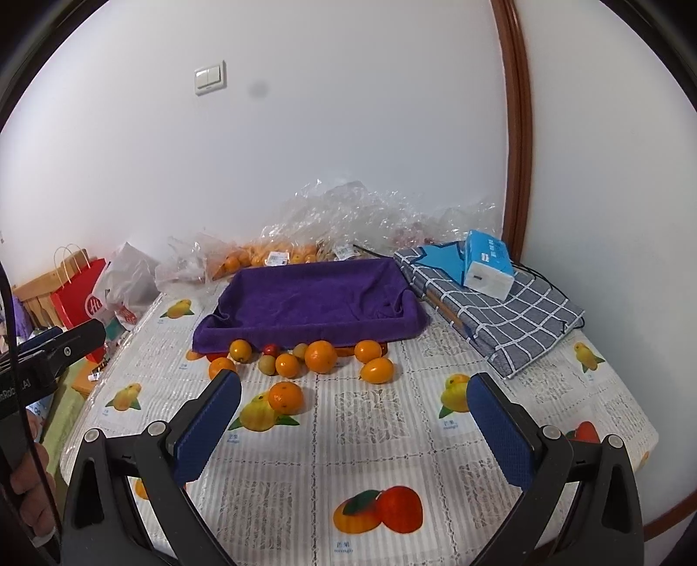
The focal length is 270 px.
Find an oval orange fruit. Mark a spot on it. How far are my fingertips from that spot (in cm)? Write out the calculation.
Where the fingertips would meet: at (355, 370), depth ≈ 12.9 cm
Oval orange fruit: at (366, 350), depth ≈ 34.7 cm
Ahead = object depth − fingertip depth = 34.7 − 12.9 = 21.8 cm
Right of the fingertips ≈ 1.6 cm
Down from the fingertips ≈ 3.5 cm
Distance = √(ahead² + right² + down²) = √(21.8² + 1.6² + 3.5²) = 22.1 cm
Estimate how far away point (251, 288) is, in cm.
52.2
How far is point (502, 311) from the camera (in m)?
0.404
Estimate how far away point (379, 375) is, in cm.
31.6
